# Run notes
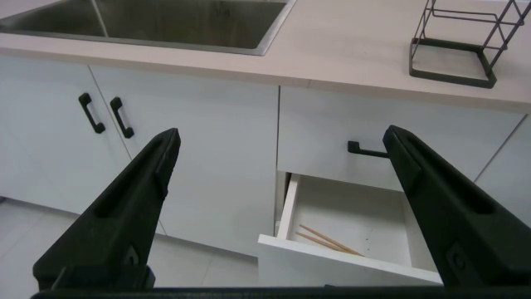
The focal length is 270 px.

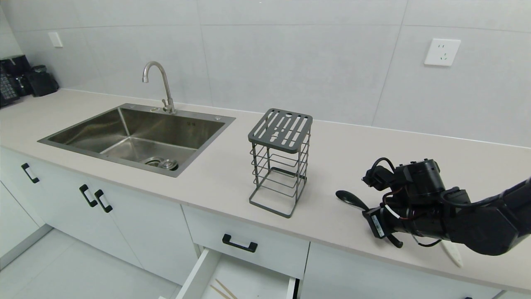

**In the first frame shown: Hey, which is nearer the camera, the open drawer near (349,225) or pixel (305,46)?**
pixel (305,46)

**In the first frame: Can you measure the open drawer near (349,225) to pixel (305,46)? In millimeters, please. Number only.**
461

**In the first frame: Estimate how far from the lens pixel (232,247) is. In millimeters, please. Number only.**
894

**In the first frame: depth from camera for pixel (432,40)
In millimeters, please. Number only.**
522

